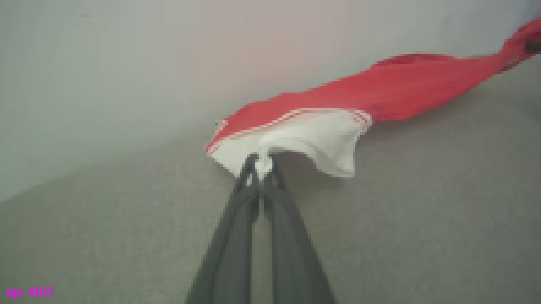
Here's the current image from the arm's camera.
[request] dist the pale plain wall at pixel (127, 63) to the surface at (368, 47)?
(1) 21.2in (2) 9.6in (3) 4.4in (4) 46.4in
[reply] (1)
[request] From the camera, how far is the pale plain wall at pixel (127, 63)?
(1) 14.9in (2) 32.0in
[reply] (1)
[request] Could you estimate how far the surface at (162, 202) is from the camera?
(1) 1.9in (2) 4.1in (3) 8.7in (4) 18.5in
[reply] (3)
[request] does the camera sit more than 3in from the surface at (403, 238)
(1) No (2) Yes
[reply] (2)
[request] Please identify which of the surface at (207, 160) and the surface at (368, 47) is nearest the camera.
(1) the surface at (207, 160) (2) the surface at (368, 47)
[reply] (1)
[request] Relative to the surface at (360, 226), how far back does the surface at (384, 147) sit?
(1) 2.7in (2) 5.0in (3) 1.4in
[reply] (1)
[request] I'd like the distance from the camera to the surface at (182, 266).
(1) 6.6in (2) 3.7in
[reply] (1)
